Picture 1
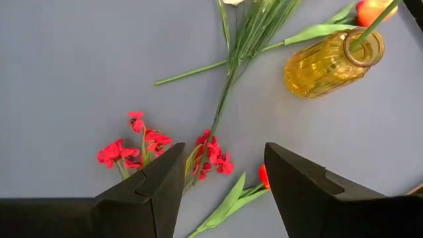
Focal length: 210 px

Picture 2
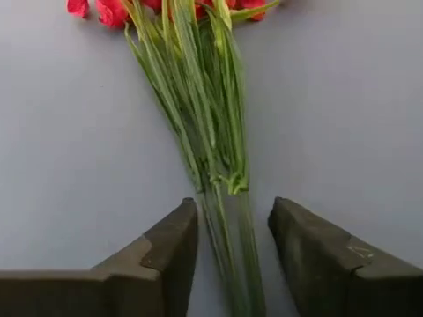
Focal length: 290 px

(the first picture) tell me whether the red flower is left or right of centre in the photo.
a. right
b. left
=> b
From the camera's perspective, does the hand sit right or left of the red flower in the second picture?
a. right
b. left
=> a
